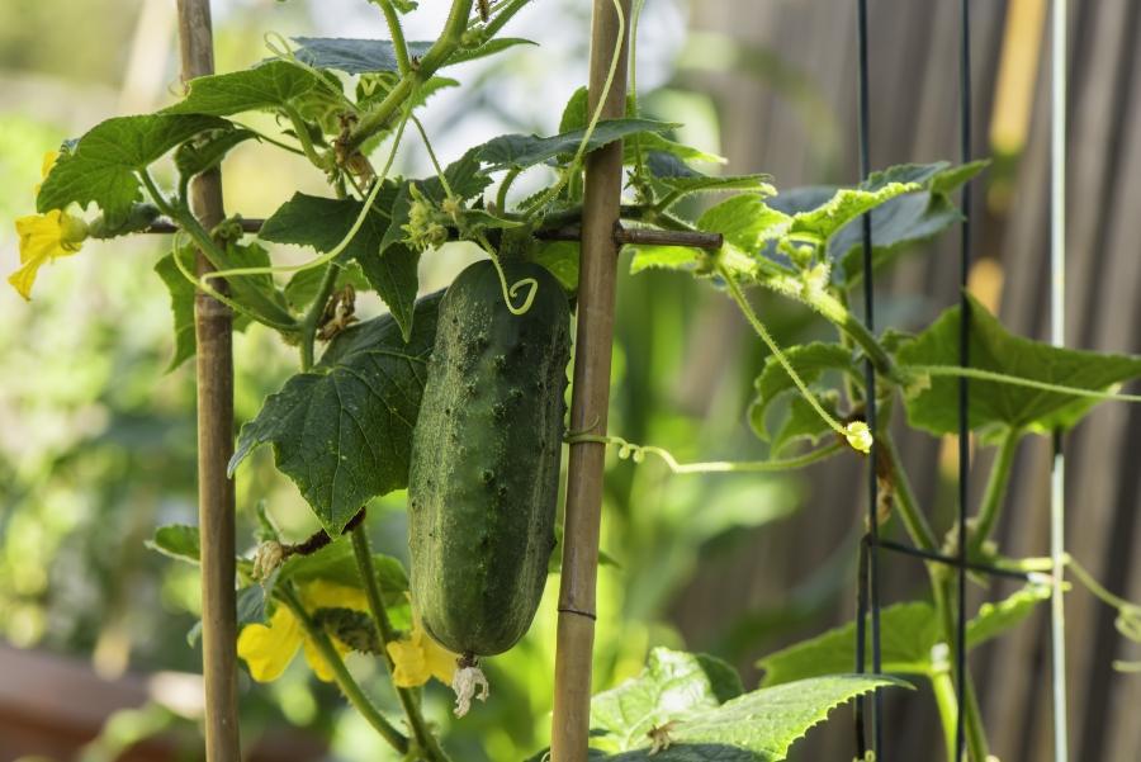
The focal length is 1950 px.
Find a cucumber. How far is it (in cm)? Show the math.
Pixel: (488, 459)
Endpoints: (469, 661), (507, 265)
Apparent span = √((507 - 469)² + (661 - 265)²) = 398 px
True span ≈ 14.3 cm
Depth = focal length × true span / apparent span = 1950 × 14.3 / 398 = 70.1 cm
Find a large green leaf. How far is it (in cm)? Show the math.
Pixel: (896, 639)
Endpoints: (765, 670), (1049, 596)
Apparent span = √((1049 - 765)² + (670 - 596)²) = 293 px
True span ≈ 14.4 cm
Depth = focal length × true span / apparent span = 1950 × 14.4 / 293 = 95.8 cm
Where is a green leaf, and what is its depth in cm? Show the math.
Pixel: (710, 716)
Endpoints: (591, 719), (905, 684)
Apparent span = √((905 - 591)² + (719 - 684)²) = 316 px
True span ≈ 12.3 cm
Depth = focal length × true span / apparent span = 1950 × 12.3 / 316 = 75.9 cm
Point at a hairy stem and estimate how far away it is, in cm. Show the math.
Pixel: (341, 671)
Endpoints: (278, 586), (402, 753)
Apparent span = √((402 - 278)² + (753 - 586)²) = 208 px
True span ≈ 8.7 cm
Depth = focal length × true span / apparent span = 1950 × 8.7 / 208 = 81.6 cm
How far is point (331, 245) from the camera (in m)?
0.732
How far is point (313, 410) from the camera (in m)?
0.731
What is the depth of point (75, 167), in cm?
73.9
